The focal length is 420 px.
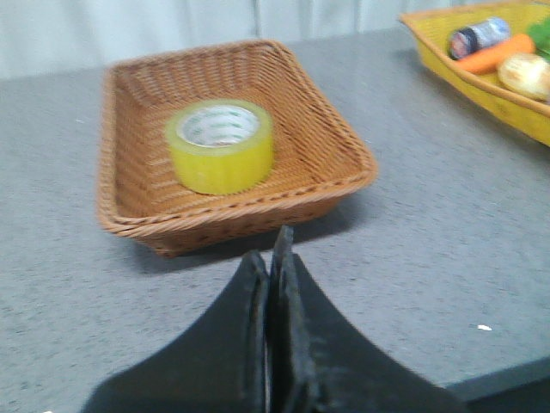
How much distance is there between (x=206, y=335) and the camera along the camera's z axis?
77mm

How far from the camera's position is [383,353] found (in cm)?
7.2

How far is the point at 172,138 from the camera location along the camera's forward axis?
1.383 feet

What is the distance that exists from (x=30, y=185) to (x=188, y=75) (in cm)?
24.5

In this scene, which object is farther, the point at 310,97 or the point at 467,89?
the point at 467,89

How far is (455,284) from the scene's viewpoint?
1.148 ft

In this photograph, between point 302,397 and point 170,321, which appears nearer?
point 302,397

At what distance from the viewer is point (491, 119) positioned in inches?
21.29

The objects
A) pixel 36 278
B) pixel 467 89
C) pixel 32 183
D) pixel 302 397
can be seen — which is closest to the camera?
pixel 302 397

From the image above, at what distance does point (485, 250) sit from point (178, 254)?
27.4cm

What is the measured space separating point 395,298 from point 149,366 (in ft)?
1.005

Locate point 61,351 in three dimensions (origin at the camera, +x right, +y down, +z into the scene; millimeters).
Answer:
(-161, 123, 319)

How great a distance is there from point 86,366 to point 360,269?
0.742ft

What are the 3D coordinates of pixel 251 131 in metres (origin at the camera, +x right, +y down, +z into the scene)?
(-0.027, -0.062, 0.462)

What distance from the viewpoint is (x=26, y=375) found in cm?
30.5

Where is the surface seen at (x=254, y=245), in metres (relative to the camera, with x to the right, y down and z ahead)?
(-0.020, 0.054, 0.392)

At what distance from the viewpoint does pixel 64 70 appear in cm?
71.9

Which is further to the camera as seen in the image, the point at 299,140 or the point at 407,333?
the point at 299,140

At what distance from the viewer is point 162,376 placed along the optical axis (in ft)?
0.200

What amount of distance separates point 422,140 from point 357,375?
1.596ft

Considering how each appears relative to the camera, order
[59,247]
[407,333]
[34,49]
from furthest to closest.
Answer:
1. [34,49]
2. [59,247]
3. [407,333]

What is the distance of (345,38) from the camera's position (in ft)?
2.585

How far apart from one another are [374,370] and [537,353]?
304 millimetres
